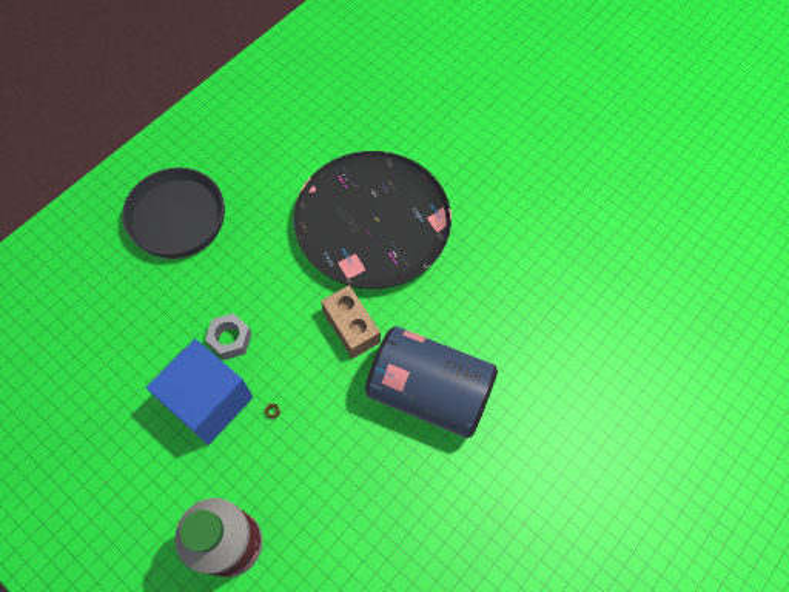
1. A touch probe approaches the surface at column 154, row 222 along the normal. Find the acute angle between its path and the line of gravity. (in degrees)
0
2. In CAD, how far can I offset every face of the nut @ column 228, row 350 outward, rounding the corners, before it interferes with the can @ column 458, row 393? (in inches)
5
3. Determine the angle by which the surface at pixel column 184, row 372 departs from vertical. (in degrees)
90
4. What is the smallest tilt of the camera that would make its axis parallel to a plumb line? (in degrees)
24
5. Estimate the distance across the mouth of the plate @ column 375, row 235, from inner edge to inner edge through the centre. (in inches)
7
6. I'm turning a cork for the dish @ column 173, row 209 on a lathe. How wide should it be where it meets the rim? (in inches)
4
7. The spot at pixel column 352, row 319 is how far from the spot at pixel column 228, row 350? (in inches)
5
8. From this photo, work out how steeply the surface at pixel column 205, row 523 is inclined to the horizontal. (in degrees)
1
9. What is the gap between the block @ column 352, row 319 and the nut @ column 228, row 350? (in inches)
3
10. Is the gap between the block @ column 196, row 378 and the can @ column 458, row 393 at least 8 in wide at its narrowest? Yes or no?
no
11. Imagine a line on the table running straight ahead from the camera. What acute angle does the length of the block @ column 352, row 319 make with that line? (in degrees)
35
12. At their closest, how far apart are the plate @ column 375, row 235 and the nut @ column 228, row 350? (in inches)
4
